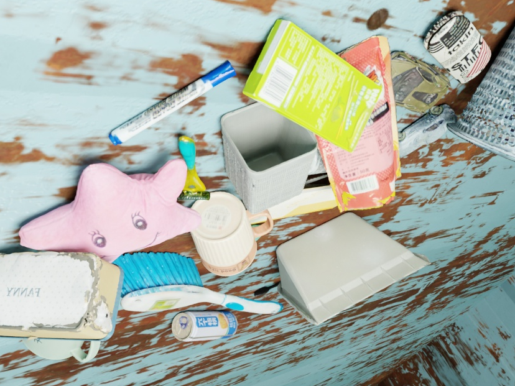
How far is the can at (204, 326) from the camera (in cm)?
107.5
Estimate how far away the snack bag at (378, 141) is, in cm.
71.9
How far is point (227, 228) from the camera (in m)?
0.756
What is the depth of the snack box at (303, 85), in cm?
62.0
